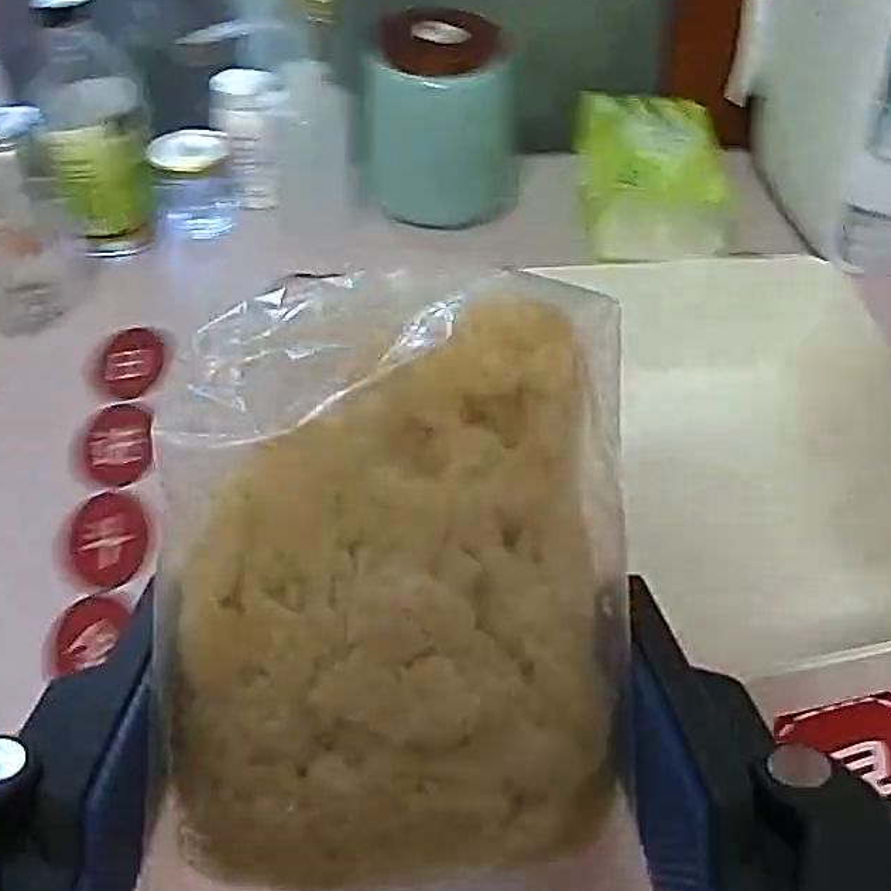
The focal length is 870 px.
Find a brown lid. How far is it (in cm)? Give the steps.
Position in the image: (432, 41)
Edges: (380, 43), (503, 43)
Apparent span = 503 − 380 = 123 px
True span ≈ 8.3 cm
Distance = focal length × true span ÷ apparent span = 870 × 8.3 ÷ 123 = 58.7 cm
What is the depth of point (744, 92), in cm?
60.6
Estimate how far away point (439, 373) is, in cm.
11.5
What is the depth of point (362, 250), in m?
0.615
